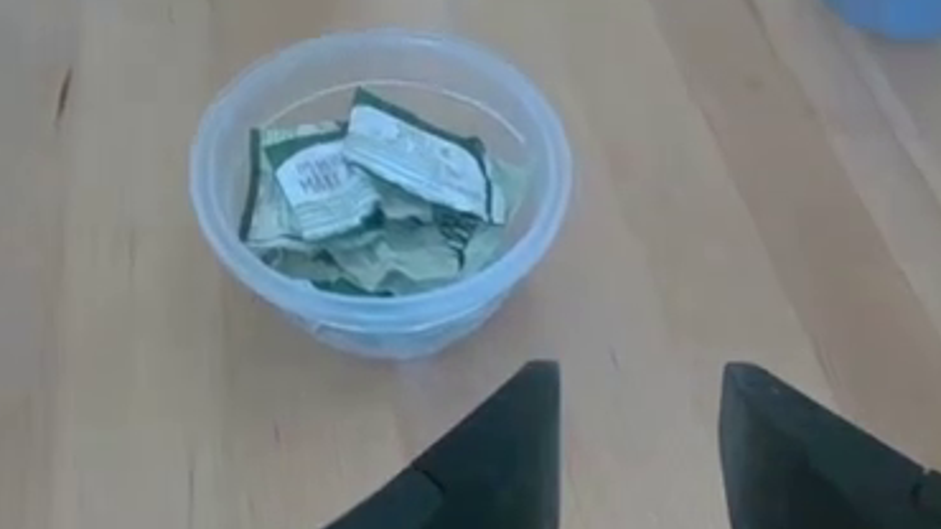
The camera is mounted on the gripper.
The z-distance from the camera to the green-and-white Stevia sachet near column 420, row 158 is 24.7 centimeters.
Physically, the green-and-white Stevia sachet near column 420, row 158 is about 4.8 centimeters in length.
